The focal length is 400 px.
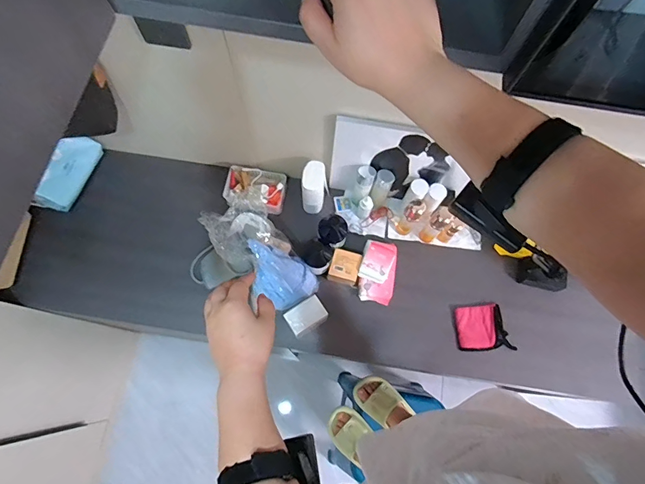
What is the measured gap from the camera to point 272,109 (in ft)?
3.079

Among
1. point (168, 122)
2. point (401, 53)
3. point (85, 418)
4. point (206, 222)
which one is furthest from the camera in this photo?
point (85, 418)

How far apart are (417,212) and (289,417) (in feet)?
3.717

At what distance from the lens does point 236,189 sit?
1.124 m

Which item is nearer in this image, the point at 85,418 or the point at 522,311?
the point at 522,311

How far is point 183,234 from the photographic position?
1079 millimetres

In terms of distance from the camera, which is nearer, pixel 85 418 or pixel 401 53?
pixel 401 53

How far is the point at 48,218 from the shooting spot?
1.100m

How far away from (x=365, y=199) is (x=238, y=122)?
0.382 m

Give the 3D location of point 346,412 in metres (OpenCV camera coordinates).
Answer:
(0.077, 0.540, 1.273)

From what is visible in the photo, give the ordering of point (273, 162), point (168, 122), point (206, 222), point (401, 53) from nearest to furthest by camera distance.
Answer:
1. point (401, 53)
2. point (206, 222)
3. point (168, 122)
4. point (273, 162)

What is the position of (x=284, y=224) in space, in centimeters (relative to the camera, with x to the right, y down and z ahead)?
(-10.8, -5.1, 116.4)

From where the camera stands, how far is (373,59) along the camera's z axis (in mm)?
314

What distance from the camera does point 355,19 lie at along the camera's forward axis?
30.7 cm

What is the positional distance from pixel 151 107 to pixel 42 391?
1.122 m

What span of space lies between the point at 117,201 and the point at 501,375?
1.194 meters

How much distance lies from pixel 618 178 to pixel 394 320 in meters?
0.894

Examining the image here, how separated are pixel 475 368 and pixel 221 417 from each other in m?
0.880

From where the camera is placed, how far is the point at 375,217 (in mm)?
1188

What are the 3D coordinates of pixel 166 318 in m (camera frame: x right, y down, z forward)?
(-0.427, 0.210, 1.101)

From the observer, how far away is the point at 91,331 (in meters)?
1.592

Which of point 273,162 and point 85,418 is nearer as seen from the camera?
point 273,162

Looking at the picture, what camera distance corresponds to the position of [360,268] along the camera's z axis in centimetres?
105.9
